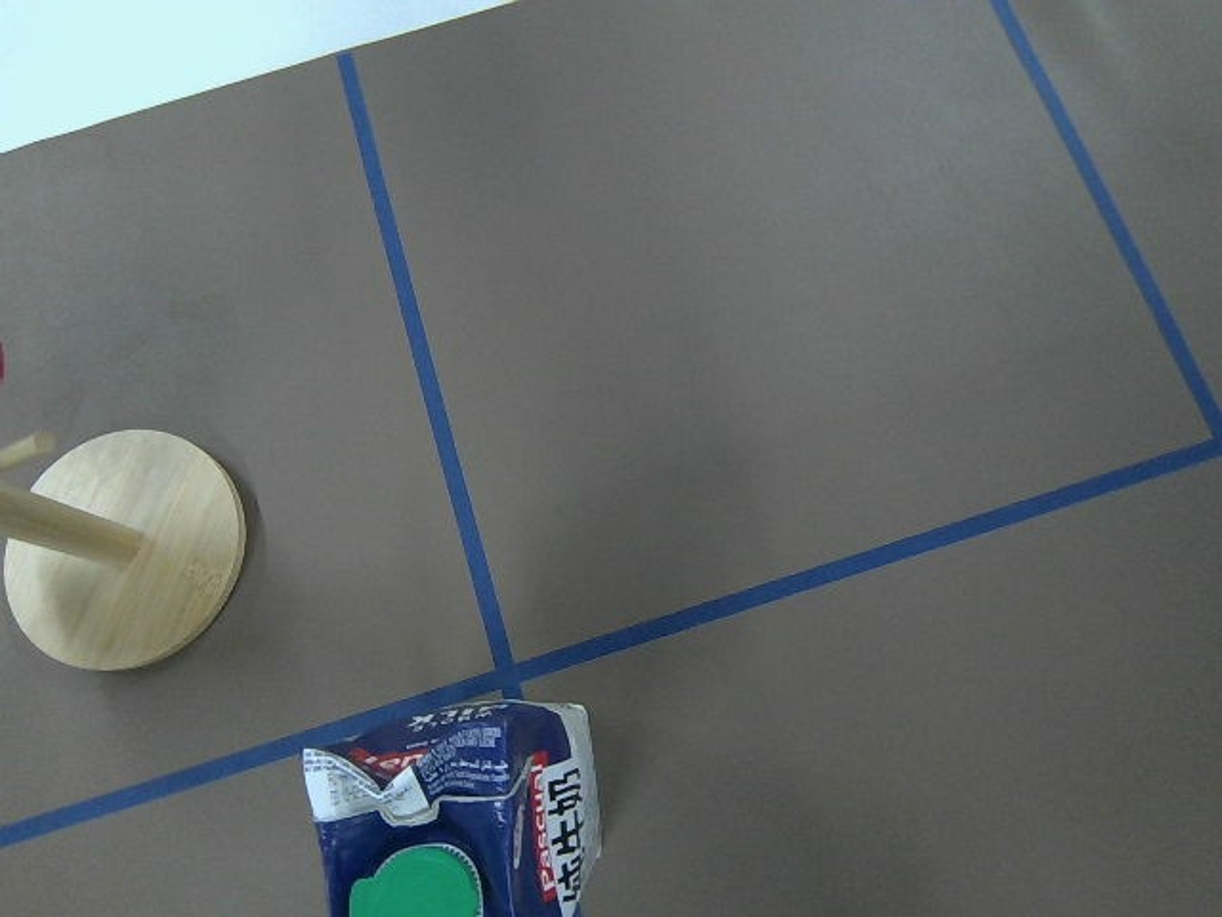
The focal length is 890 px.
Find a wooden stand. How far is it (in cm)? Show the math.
Pixel: (125, 553)
Opposite edges: (101, 435), (147, 664)
Apparent span = √((147 - 101)² + (664 - 435)²) = 234 px
Actual span ≈ 12.9 cm
Distance from the camera = focal length × actual span / apparent span = 890 × 12.9 / 234 = 49.1 cm
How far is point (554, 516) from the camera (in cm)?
47.7
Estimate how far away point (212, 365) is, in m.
0.509
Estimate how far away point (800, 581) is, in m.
0.462
